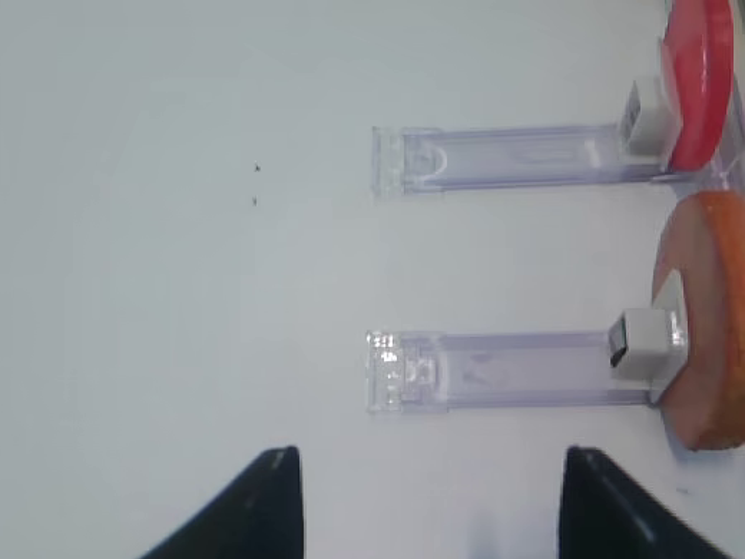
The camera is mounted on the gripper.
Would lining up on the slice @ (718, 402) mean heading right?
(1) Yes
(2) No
1
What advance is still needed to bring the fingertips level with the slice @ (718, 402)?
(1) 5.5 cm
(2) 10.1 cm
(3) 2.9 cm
2
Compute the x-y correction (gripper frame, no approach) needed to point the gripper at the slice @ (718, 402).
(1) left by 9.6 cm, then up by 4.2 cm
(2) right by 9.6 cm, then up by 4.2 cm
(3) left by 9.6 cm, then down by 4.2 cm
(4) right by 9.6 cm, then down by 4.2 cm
4
